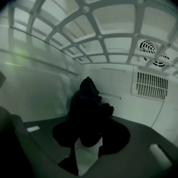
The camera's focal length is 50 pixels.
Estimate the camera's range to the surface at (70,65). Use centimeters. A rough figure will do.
roughly 10cm
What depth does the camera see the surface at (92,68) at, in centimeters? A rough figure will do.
roughly 13cm
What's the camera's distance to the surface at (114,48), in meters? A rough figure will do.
roughly 0.10m
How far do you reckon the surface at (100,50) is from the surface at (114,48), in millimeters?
roughly 73mm
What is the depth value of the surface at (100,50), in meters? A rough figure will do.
roughly 0.07m
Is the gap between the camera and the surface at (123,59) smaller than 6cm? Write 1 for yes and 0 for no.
0
